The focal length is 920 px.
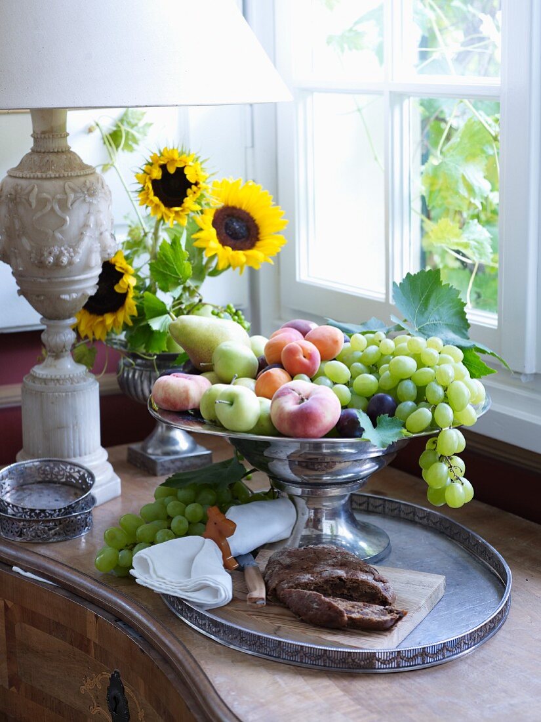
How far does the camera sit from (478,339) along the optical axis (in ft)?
4.42

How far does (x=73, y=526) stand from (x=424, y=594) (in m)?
0.48

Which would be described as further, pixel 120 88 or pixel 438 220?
pixel 438 220

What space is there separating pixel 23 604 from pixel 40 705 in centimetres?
14

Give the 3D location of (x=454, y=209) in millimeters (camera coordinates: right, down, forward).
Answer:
(288, -237, 1448)

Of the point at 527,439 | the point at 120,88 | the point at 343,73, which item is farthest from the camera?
the point at 343,73

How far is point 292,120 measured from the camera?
166cm

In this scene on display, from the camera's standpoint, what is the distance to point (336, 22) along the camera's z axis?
1562 mm

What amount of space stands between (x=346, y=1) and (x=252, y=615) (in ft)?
3.39

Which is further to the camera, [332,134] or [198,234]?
[332,134]

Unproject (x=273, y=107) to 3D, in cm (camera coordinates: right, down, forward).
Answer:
(1, -47, 171)

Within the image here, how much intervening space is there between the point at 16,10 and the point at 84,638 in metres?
0.75

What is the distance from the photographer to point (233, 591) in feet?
3.49

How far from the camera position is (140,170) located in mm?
1594

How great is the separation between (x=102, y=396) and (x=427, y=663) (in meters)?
0.92

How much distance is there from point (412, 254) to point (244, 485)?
0.51m

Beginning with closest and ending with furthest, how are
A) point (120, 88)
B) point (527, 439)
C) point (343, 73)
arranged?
point (120, 88)
point (527, 439)
point (343, 73)

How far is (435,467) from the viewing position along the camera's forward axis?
102cm

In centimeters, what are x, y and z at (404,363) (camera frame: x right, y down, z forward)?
(15, 0, 105)

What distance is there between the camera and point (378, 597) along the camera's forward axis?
99cm

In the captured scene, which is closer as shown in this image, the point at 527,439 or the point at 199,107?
the point at 527,439

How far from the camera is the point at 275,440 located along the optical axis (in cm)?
98

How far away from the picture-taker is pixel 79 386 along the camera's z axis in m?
1.32
